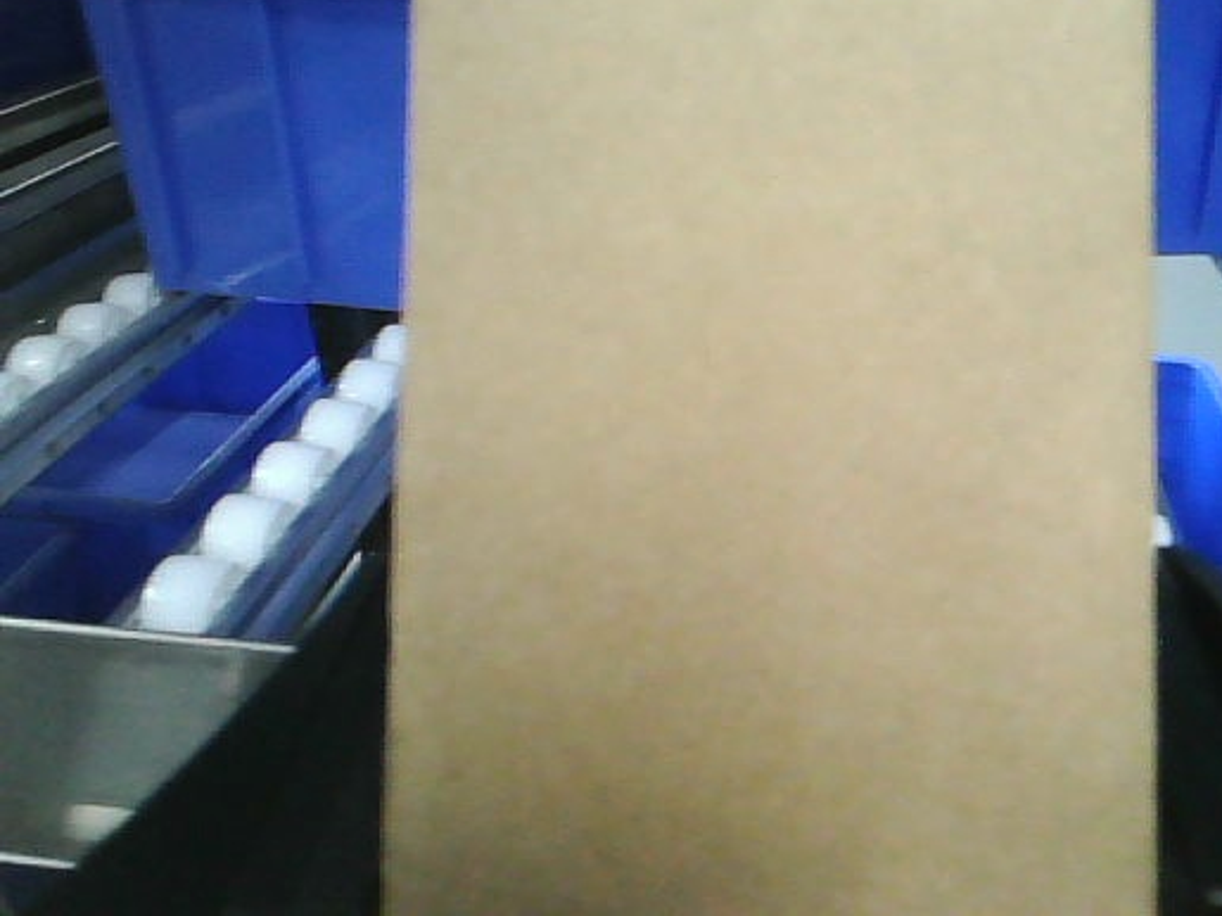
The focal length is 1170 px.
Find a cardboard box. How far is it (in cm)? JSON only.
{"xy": [774, 347], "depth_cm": 7.7}
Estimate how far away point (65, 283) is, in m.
0.62
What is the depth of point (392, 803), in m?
0.08
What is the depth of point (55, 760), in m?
0.33
